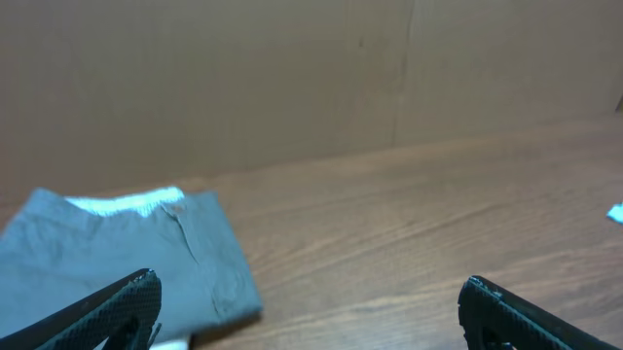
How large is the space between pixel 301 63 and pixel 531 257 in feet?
1.58

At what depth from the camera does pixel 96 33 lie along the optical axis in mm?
478

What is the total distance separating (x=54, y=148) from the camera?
0.55 metres

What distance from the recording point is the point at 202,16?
1.647 feet

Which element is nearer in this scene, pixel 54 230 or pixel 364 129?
pixel 54 230

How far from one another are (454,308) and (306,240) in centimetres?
21.8

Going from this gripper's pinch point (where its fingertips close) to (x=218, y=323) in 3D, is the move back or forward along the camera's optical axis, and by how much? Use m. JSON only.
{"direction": "forward", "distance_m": 0.241}

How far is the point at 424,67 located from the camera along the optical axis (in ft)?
2.14

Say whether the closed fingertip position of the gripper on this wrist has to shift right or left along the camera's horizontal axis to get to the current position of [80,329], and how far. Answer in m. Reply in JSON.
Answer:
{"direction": "left", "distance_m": 0.046}

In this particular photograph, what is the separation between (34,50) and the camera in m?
0.47

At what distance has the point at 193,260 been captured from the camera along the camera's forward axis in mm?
379

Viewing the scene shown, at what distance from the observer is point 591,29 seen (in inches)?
27.81

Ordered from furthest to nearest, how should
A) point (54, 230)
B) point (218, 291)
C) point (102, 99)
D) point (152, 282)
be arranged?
point (102, 99), point (54, 230), point (218, 291), point (152, 282)

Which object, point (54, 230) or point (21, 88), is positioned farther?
point (21, 88)

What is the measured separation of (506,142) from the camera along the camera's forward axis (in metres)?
0.74

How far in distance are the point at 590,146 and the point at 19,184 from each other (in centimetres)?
117.7

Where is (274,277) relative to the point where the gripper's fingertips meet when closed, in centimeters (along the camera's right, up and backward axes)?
(-5.1, -10.4, -33.1)

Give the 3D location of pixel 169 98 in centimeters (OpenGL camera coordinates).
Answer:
(-25.2, 13.7, -55.8)

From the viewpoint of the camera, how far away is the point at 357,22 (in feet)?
1.87

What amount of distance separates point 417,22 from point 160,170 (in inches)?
22.70

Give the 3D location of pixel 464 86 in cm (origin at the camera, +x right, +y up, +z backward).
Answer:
(34.0, 20.1, -70.1)

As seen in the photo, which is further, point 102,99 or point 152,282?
point 102,99

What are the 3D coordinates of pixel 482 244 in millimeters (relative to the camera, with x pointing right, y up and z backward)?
(252, -102, -465)

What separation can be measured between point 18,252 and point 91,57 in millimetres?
306

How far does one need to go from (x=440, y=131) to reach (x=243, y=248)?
0.54 meters

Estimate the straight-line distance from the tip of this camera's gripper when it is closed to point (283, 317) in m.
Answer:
0.31

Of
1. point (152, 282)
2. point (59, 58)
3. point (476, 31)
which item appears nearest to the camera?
point (152, 282)
